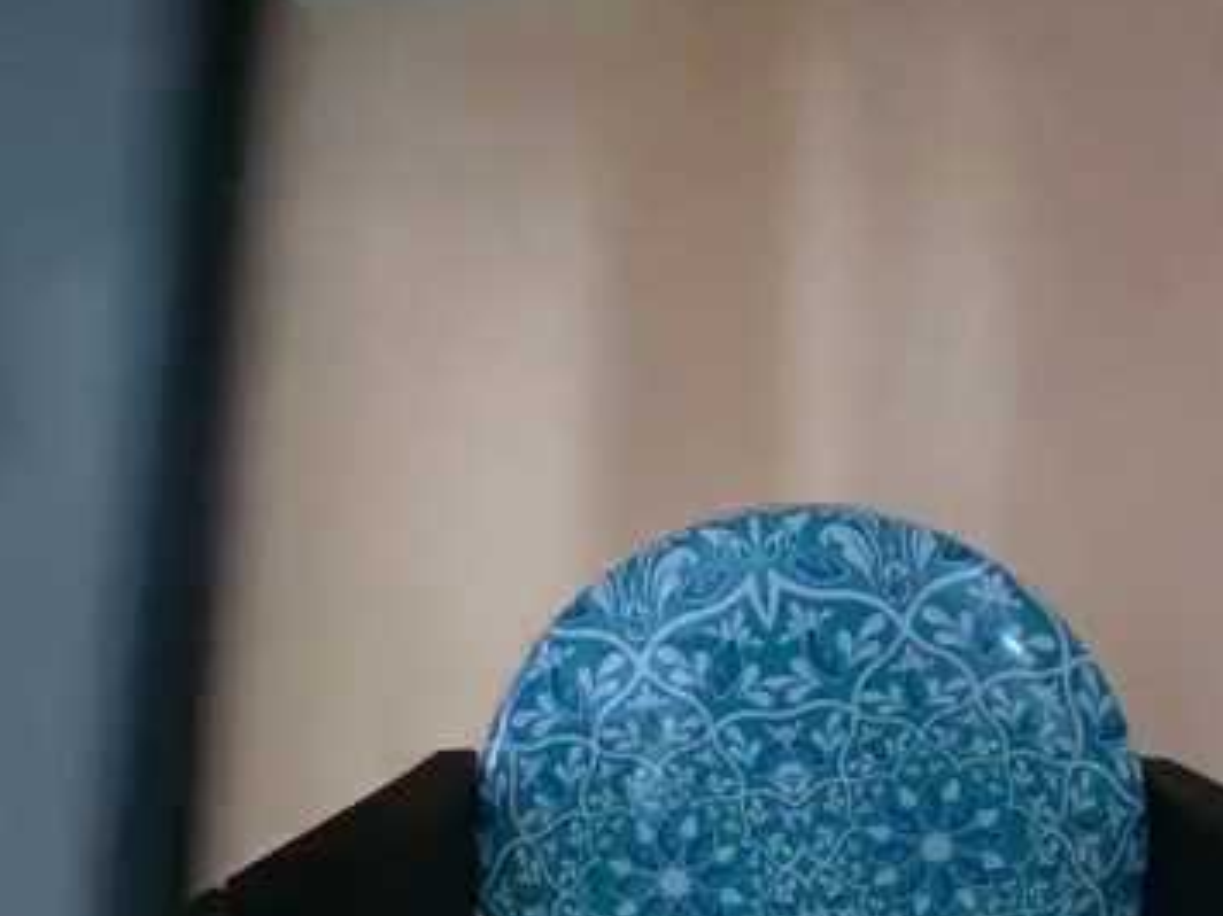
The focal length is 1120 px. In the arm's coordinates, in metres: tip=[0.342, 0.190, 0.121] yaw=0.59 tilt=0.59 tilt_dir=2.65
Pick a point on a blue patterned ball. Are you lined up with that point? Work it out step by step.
Blue patterned ball: pixel (811, 838)
Spot straight below the gripper: (798, 805)
Gap right in the picture ~ 0.004 m
Gap up in the picture ~ -0.003 m
Picture right, in the arm's axes = (cos(yaw), sin(yaw)) = (cos(0.59), sin(0.59)) = (0.831, 0.556)
Picture up, in the arm's axes = (-sin(yaw), cos(yaw)) = (-0.556, 0.831)
Move = gap right * picture right + gap up * picture up = 0.004 * (0.831, 0.556) + (-0.003) * (-0.556, 0.831) = (0.005, 0.000) m
Target = tip + move = (0.342, 0.190) + (0.005, 0.000) = (0.347, 0.190) m
Distance to move = sqrt(0.005**2 + 0.000**2) = 0.005 m
Lined up (within 0.02 m)? 0.005 < 0.02, so yes
